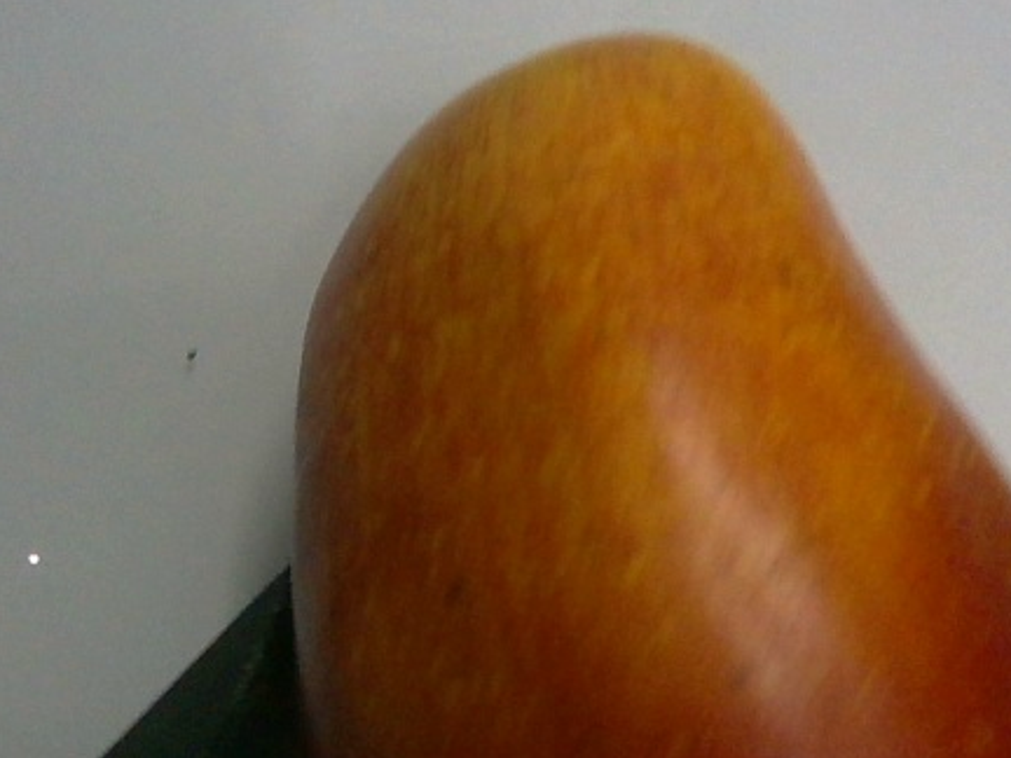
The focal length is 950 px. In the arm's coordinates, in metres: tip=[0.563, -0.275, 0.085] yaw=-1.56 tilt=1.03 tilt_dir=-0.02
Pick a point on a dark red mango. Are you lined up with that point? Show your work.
Dark red mango: pixel (682, 536)
Where the gripper would land, going straight down: (623, 603)
Offset right in the picture ≈ -0.001 m
Offset up in the picture ≈ -0.007 m, after correcting for the viewing angle (in raw pixels, the point is above the landing spot)
Picture right, in the arm's axes = (cos(yaw), sin(yaw)) = (cos(-1.56), sin(-1.56)) = (0.011, -1.000)
Picture up, in the arm's axes = (-sin(yaw), cos(yaw)) = (1.000, 0.011)
Move = offset right × picture right + offset up × picture up = -0.001 × (0.011, -1.000) + (-0.007) × (1.000, 0.011) = (-0.007, 0.001) m
Goal = tip + move = (0.563, -0.275) + (-0.007, 0.001) = (0.556, -0.274) m
Distance to move = √((-0.007)² + 0.001²) = 0.007 m
Lined up (within 0.02 m)? 0.007 < 0.02, so yes
